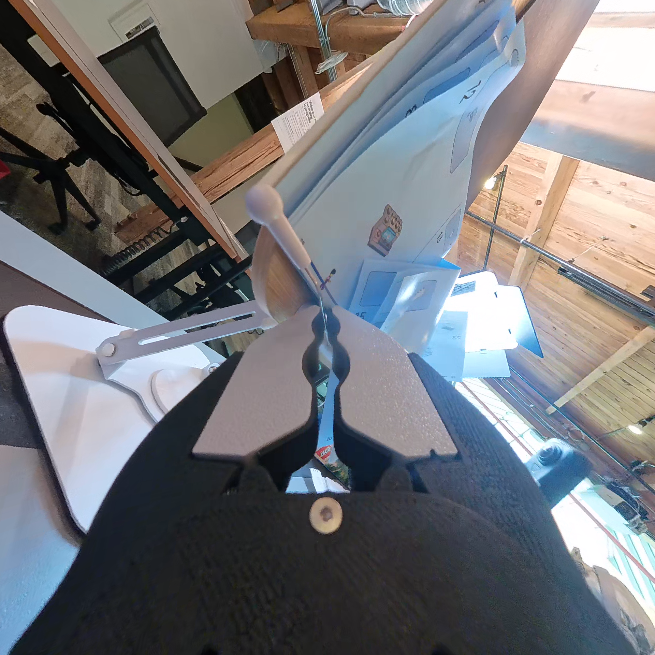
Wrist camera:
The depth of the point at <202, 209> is 5 ft.
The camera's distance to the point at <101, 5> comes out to 13 ft.
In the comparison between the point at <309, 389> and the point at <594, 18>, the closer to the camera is the point at <309, 389>.
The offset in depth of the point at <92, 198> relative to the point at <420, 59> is 7 ft.
